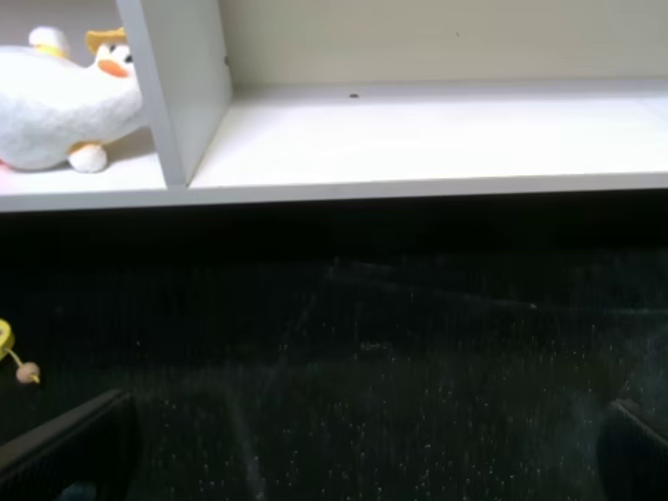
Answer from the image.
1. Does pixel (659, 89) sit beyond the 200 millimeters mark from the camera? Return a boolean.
true
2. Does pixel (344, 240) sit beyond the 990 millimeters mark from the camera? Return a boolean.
false
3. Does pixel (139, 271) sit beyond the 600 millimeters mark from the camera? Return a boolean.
false
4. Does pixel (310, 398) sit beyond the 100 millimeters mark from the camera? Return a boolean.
true
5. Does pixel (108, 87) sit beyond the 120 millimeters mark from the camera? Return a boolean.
true
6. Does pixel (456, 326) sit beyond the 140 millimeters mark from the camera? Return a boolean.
true
